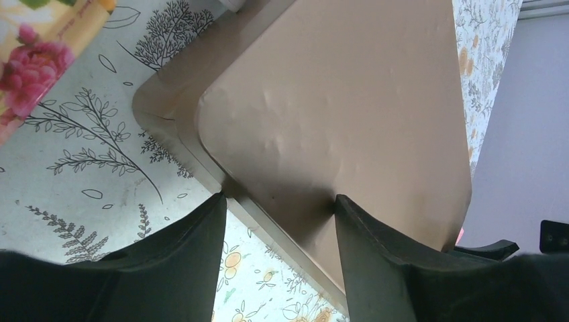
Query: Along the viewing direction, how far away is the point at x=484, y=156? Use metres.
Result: 0.650 metres, roughly.
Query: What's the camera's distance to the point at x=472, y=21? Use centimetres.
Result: The camera is 41.6 centimetres from the point at x=472, y=21.
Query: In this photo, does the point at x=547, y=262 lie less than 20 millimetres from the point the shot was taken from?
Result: No.
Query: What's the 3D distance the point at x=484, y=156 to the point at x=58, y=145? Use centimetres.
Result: approx 76.2 centimetres
